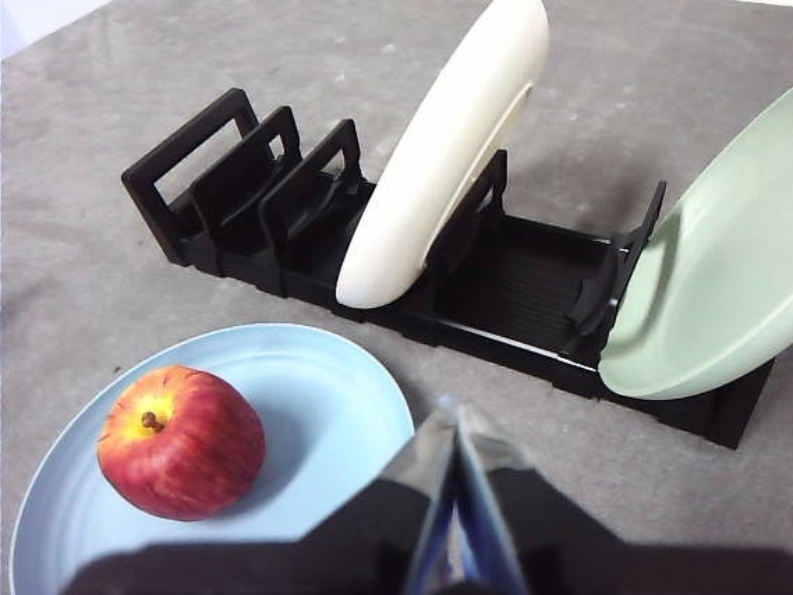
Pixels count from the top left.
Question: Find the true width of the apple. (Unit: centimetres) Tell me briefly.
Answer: Just about 7.5 cm.

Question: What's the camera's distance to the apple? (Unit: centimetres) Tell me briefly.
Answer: 28.1 cm.

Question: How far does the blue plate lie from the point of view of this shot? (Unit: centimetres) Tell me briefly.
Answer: I'd estimate 35.8 cm.

